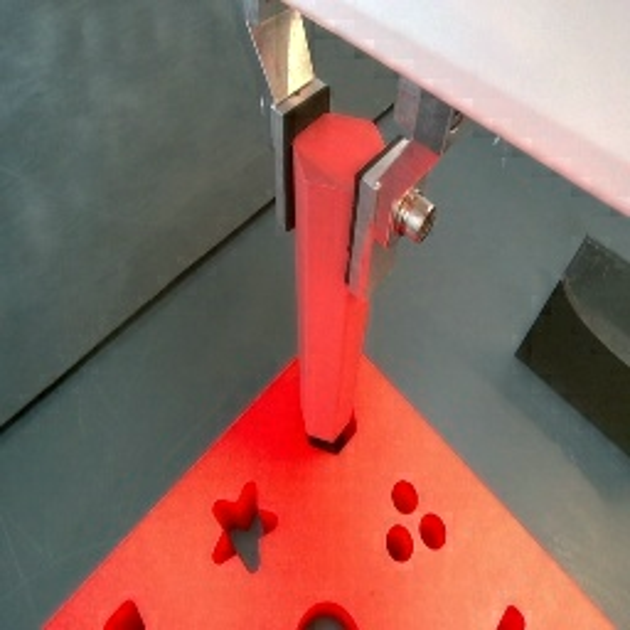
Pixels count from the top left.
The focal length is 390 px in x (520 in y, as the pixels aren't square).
Compute the depth of the spot at pixel <495, 220> in camera coordinates.
[a] 16 inches [b] 27 inches
a
Tell me the distance from the viewpoint to the spot at pixel <562, 291>.
[a] 11 inches [b] 7 inches [c] 4 inches [d] 17 inches
a
Please tell me the depth of the spot at pixel <429, 466> as seen from the camera.
[a] 19 inches [b] 9 inches [c] 38 inches
b
Estimate the distance between the camera and the spot at pixel <409, 577>.
[a] 38 inches [b] 8 inches [c] 4 inches [d] 18 inches
b
What depth would a depth sensor at the camera report for the spot at pixel <618, 333>?
[a] 13 inches [b] 25 inches [c] 51 inches [d] 100 inches
a
Guess how far the spot at pixel <422, 318> is from the lens.
[a] 13 inches [b] 25 inches [c] 7 inches
a
What's the depth to the spot at pixel <178, 166>?
[a] 14 inches [b] 4 inches [c] 6 inches [d] 9 inches
a
